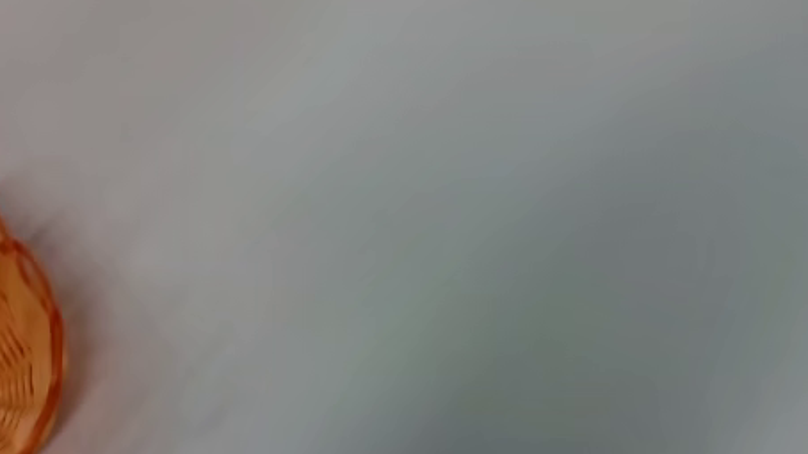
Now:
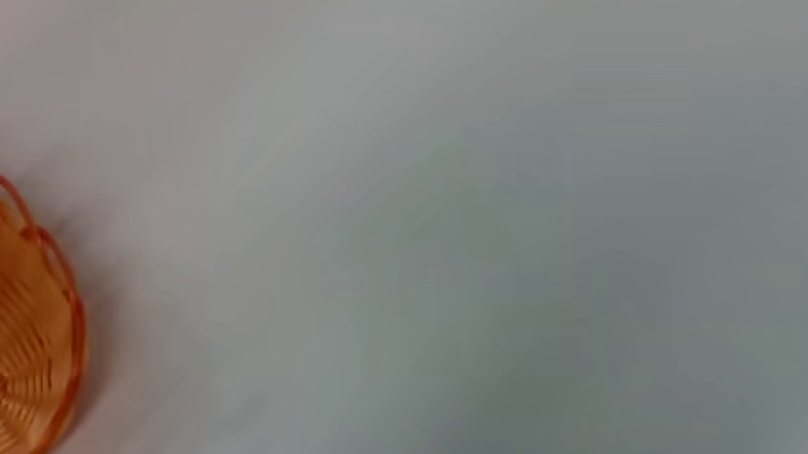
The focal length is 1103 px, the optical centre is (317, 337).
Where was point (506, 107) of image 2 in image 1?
[464, 108]
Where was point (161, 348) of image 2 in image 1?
[139, 350]
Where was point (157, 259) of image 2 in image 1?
[133, 264]
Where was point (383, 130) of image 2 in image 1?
[347, 133]
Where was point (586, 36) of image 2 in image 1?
[539, 36]
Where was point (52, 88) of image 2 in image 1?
[25, 101]
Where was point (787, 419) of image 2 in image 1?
[740, 399]
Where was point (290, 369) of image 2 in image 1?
[265, 367]
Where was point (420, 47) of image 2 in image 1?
[380, 51]
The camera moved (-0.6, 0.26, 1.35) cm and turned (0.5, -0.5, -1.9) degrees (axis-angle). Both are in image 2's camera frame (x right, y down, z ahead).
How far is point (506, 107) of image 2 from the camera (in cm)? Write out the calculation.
Match in image 1: (464, 108)
Lens distortion: small
Corrected for the turn = (464, 108) rotated by (-0.5, 0.5, 1.9) degrees = (481, 123)
Parallax in x = 481 − 506 = -25 px
Pixels from centre = 481 − 317 = 164 px
Depth = (focal length × move right − pixels from centre × move ahead) ÷ parallax = (1103 × (-0.6) − 164 × 1.35) ÷ (-25) = (-661.8 − 221.4) ÷ (-25) = -883.2 ÷ (-25) = 35.3 cm
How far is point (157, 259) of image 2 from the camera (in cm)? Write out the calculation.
Match in image 1: (133, 264)
Lens distortion: small
Corrected for the turn = (133, 264) rotated by (-0.5, 0.5, 1.9) degrees = (145, 268)
Parallax in x = 145 − 157 = -12 px
Pixels from centre = 145 − 317 = -172 px
Depth = (focal length × move right − pixels from centre × move ahead) ÷ parallax = (1103 × (-0.6) − (-172) × 1.35) ÷ (-12) = (-661.8 − (-232.2)) ÷ (-12) = -429.6 ÷ (-12) = 35.8 cm
